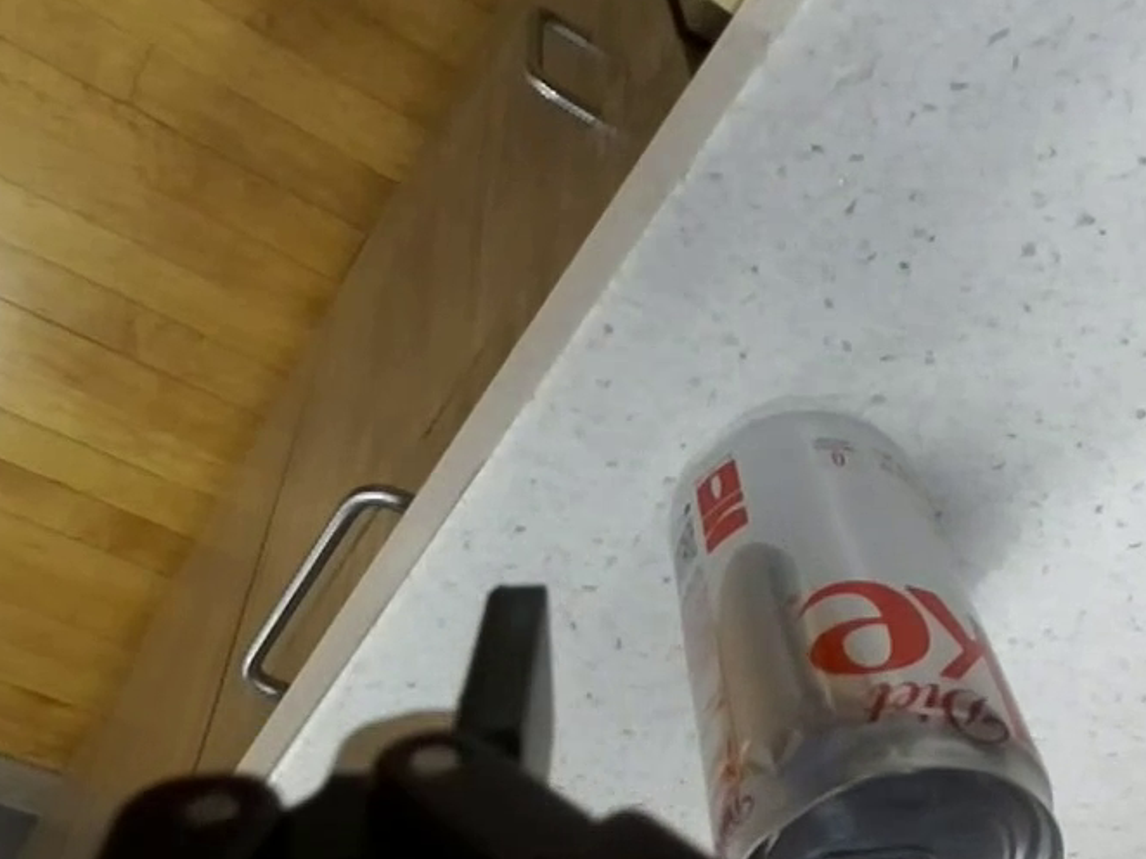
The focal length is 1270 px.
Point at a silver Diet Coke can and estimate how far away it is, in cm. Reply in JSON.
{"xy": [876, 780], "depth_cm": 19.2}
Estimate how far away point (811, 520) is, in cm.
24.0
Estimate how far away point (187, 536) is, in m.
1.320
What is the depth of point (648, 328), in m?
0.257
